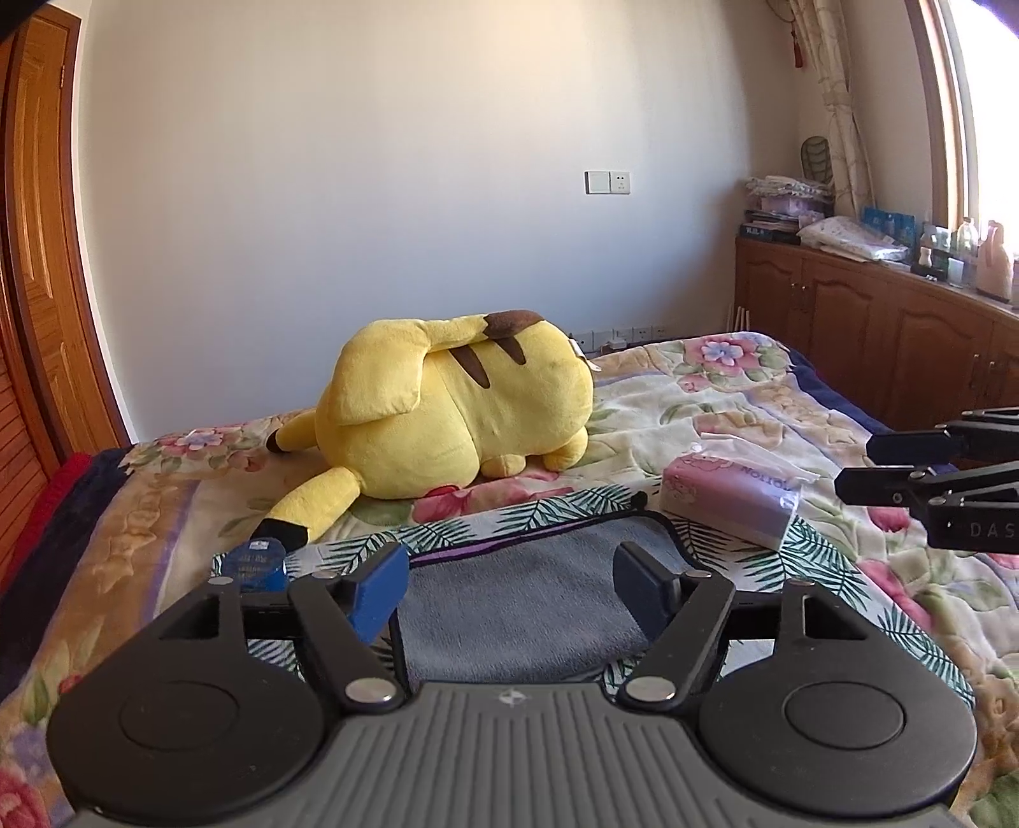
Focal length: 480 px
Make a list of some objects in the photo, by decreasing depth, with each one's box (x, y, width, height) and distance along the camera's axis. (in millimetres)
- white wall socket: [631, 326, 23, 17], 1767 mm
- brown wooden door: [736, 242, 66, 100], 1554 mm
- white wall socket: [610, 171, 21, 23], 1484 mm
- white plastic bag: [799, 216, 112, 45], 1199 mm
- brown wooden door: [804, 260, 85, 153], 1197 mm
- yellow plush toy: [253, 310, 339, 240], 557 mm
- pink tissue pack: [660, 453, 142, 97], 449 mm
- green leaf-print cloth: [249, 478, 724, 227], 435 mm
- gray towel: [398, 516, 290, 173], 399 mm
- blue container: [218, 538, 70, 54], 381 mm

